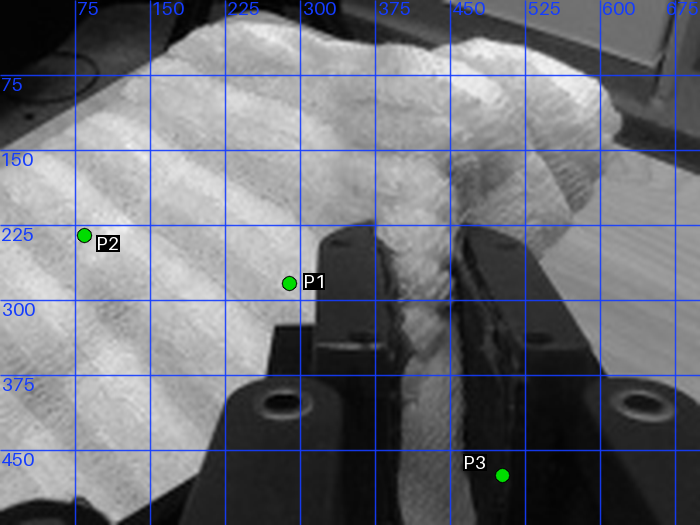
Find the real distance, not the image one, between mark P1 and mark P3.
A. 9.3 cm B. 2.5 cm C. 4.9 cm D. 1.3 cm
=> C
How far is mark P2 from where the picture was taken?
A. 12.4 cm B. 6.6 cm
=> A
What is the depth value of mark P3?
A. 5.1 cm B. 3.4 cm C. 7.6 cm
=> C
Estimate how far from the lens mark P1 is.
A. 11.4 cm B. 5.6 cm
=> A
